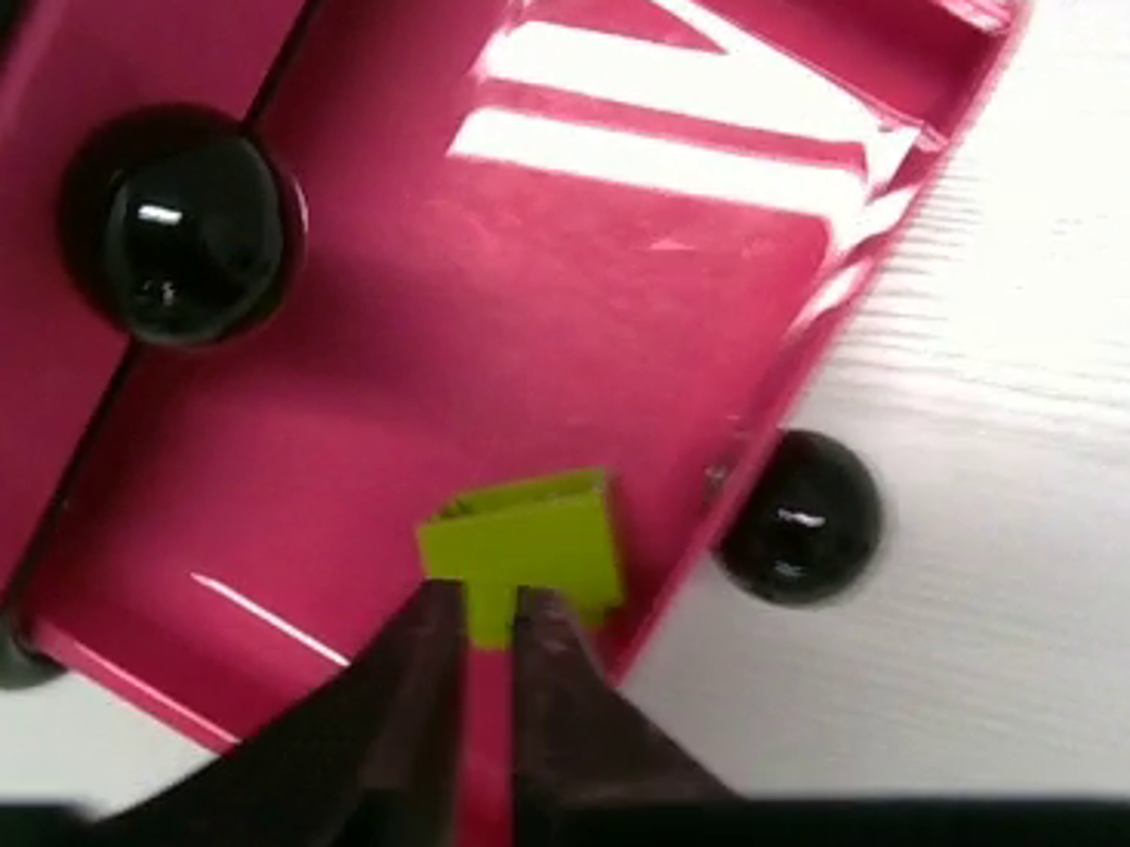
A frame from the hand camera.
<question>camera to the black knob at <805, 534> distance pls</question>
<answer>About 7.8 inches.</answer>
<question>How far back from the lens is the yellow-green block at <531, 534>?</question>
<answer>About 7.9 inches.</answer>
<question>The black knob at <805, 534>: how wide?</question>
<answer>About 0.9 inches.</answer>
